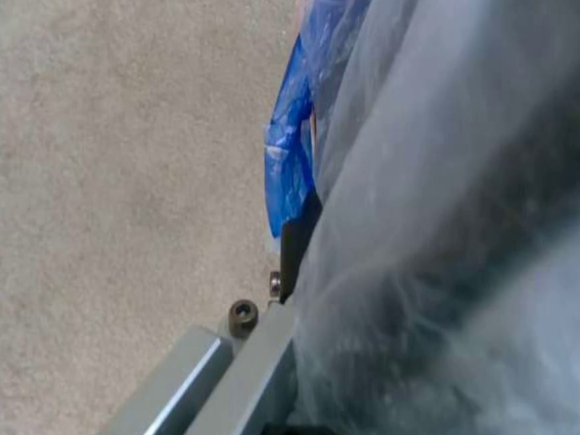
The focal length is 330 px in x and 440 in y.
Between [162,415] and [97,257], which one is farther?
[97,257]

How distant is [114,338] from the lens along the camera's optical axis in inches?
13.84

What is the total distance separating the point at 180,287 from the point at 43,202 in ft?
0.494

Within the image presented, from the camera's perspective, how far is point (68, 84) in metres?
0.329

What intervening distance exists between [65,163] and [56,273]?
0.084 meters

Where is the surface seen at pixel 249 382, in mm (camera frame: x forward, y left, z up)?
(76, 9, -29)

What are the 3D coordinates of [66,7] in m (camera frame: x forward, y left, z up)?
(0.326, 0.226, 0.159)

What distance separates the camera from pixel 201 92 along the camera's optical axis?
379mm

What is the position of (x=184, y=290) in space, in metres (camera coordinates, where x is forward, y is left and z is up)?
(0.380, 0.123, -0.063)

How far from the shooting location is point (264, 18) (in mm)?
409

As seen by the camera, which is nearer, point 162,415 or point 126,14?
point 162,415

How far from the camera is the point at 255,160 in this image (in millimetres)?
409

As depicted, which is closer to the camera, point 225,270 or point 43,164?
point 43,164

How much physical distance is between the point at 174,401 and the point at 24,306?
345 mm

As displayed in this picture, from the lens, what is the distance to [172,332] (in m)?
0.376

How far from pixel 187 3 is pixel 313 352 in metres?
0.378

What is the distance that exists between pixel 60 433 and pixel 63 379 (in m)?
0.043

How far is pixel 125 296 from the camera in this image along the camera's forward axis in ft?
1.164

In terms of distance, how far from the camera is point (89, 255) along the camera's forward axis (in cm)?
34.0

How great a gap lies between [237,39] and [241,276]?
0.218 metres

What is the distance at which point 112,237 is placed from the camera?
34.8cm
